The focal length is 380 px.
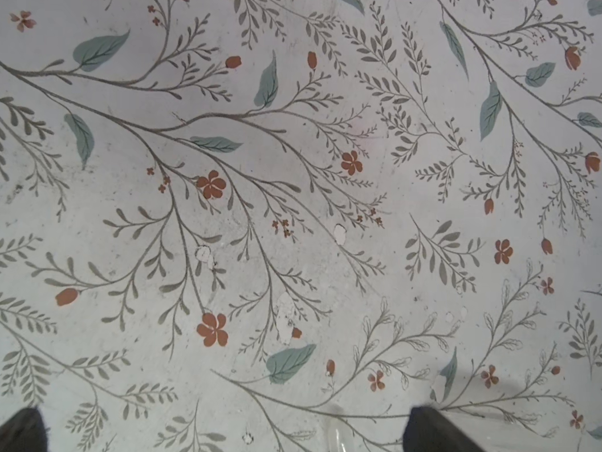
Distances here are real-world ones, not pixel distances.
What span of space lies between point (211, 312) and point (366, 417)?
11.7cm

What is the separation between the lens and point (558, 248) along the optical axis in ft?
1.040

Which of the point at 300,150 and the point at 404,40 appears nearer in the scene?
the point at 300,150

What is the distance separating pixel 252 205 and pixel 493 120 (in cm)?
18.6

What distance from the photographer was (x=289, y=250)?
0.231m

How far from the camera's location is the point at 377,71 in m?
0.256

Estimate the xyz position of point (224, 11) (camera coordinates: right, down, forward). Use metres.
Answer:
(-0.046, -0.117, 0.214)

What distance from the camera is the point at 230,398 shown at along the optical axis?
21.6cm

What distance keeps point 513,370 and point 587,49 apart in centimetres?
23.2

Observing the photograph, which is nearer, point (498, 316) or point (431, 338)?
point (431, 338)

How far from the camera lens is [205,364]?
210 mm

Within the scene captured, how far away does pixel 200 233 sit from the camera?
0.209 metres

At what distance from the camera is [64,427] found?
0.180 meters

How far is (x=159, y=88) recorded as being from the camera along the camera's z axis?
0.199m

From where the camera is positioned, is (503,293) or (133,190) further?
(503,293)

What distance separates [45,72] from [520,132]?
311 mm

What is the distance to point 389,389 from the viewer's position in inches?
10.17

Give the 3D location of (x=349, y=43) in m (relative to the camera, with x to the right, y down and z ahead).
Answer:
(0.028, -0.109, 0.248)

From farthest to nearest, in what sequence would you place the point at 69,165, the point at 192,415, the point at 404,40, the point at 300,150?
the point at 404,40, the point at 300,150, the point at 192,415, the point at 69,165

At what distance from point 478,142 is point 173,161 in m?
0.210

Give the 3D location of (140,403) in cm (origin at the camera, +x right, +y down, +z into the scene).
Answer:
(-8.6, 8.9, 19.6)

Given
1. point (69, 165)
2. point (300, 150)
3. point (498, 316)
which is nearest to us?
point (69, 165)

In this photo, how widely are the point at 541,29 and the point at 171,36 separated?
0.888 feet
